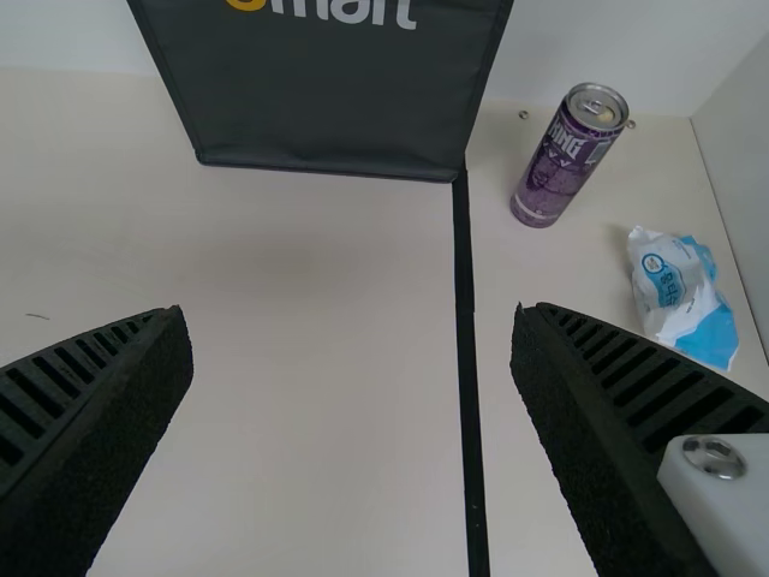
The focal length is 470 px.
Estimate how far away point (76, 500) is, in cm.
7.0
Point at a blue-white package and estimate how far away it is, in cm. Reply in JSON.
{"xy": [685, 296], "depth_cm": 43.5}
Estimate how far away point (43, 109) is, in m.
0.545
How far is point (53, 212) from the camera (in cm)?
49.0
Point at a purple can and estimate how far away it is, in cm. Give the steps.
Location: (570, 155)
Edges: (516, 217), (612, 89)
Apparent span = sqrt((612 - 516)**2 + (217 - 89)**2) = 160 px
Real span ~ 15.4 cm
Depth = focal length * real span / apparent span = 470 * 15.4 / 160 = 45.2 cm
